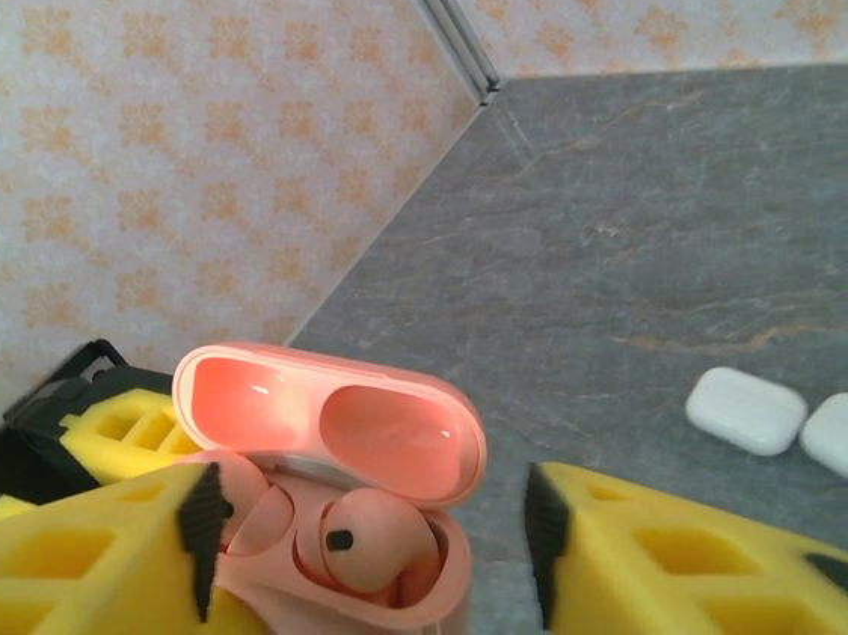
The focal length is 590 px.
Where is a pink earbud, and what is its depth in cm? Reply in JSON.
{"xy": [380, 543], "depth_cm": 8.9}
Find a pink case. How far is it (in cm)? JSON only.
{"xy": [332, 424], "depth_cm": 10.0}
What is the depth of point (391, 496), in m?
0.095
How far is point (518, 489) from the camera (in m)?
0.427
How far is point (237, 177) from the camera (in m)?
0.728
